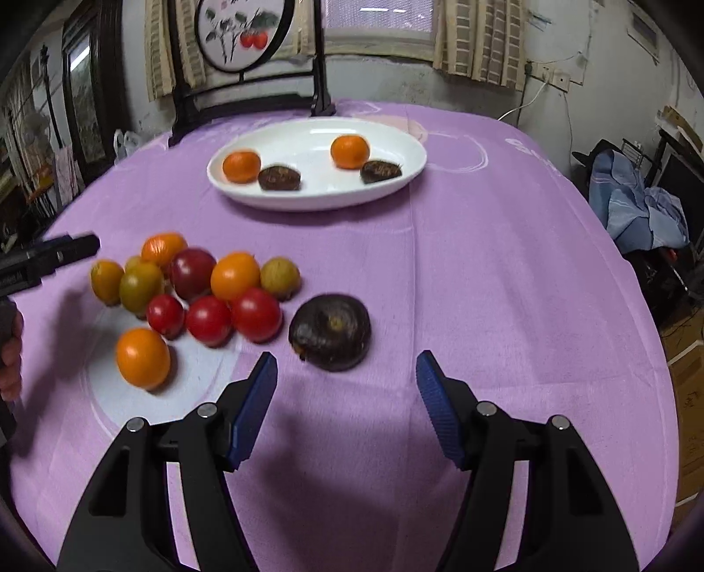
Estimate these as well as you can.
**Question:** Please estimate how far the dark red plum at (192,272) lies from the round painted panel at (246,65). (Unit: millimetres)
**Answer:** Best guess: 481 millimetres.

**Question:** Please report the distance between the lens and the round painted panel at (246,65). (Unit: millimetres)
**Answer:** About 367 millimetres from the camera.

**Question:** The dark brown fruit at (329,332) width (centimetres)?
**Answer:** About 4.4 centimetres, judging by the image.

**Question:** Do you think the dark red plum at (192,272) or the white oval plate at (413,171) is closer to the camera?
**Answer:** The dark red plum is nearer.

